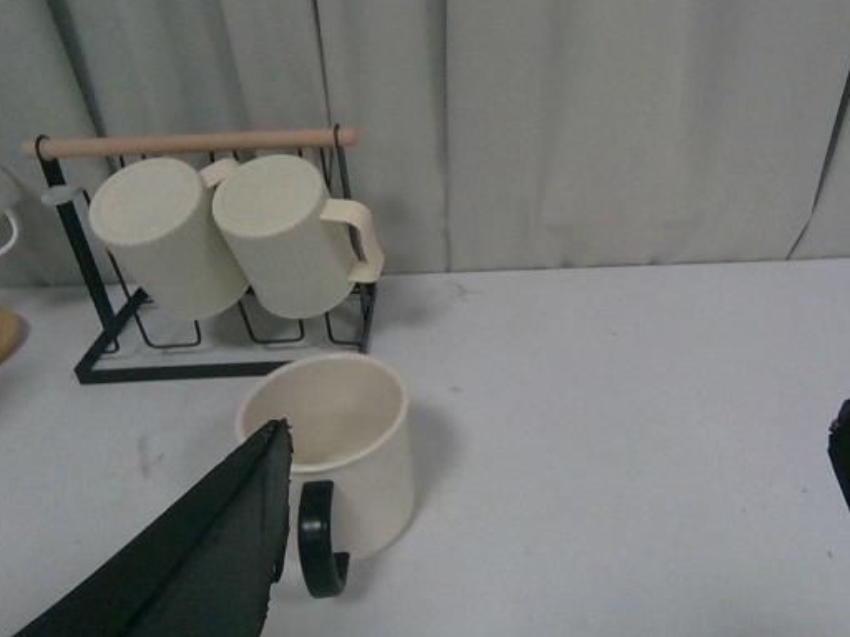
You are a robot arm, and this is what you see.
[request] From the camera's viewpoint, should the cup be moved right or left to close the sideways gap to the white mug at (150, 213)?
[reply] left
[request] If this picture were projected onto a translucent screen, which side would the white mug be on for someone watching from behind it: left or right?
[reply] right
